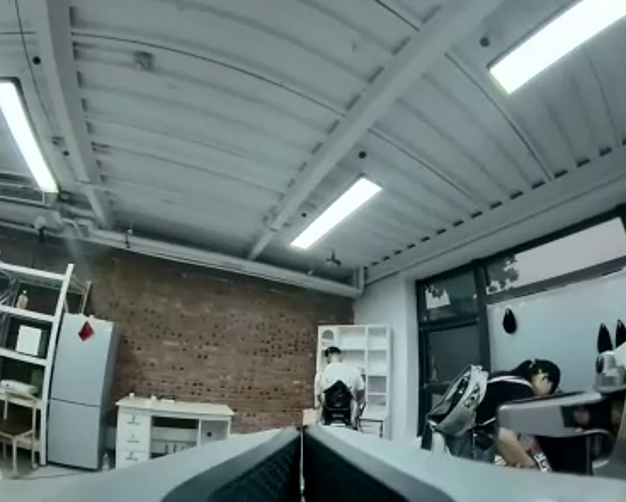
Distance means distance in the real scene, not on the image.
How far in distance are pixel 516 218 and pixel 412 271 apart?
1.50m

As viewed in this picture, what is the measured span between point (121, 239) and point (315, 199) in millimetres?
2328

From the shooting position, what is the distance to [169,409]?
2146mm

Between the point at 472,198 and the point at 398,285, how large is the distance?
1.61m

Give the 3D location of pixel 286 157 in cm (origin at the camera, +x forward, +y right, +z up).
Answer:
(220.0, -22.0, 80.6)

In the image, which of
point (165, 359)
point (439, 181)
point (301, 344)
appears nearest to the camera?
point (439, 181)

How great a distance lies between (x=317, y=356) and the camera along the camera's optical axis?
3.77m

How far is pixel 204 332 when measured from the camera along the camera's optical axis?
3.11 metres

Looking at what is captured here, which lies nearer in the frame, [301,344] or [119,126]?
[119,126]

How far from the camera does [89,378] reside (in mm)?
1793

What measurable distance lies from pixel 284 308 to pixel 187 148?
256.8 cm

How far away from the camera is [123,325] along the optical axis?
2629 millimetres

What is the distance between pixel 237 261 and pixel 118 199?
164.7cm

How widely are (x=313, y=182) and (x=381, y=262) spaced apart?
2.18 m

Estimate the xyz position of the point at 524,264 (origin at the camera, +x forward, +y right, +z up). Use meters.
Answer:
(2.513, 2.427, -0.060)

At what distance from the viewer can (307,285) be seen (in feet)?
12.56

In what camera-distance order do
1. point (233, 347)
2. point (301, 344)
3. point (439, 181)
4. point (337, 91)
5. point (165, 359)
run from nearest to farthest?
point (337, 91)
point (439, 181)
point (165, 359)
point (233, 347)
point (301, 344)

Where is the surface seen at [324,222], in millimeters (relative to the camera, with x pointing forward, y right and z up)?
(2391, 101, 268)

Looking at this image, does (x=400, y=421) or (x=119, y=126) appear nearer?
(x=119, y=126)

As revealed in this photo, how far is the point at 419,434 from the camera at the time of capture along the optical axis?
8.914 feet

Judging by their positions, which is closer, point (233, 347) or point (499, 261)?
point (499, 261)

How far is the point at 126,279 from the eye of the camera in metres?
2.85

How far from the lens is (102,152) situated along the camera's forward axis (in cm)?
199.1
